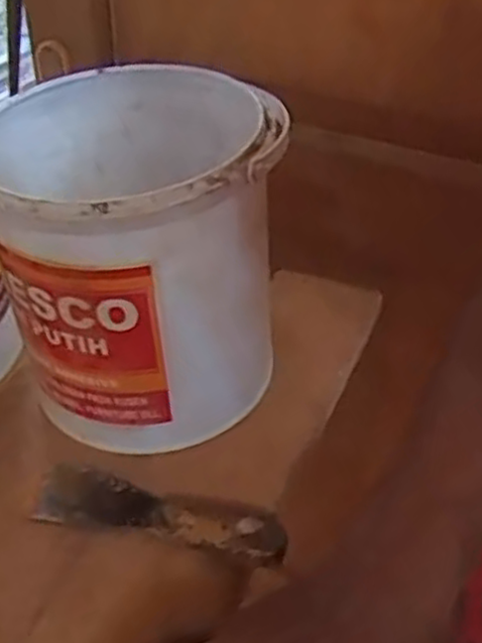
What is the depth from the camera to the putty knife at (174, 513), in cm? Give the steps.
Opposite edges: (40, 491), (287, 541)
Actual span across the view: about 15.0 cm
Apparent span = sqrt((287 - 40)^2 + (541 - 491)^2) = 252 px
Focal length: about 760 px
Distance = focal length * actual span / apparent span = 760 * 15.0 / 252 = 45.2 cm
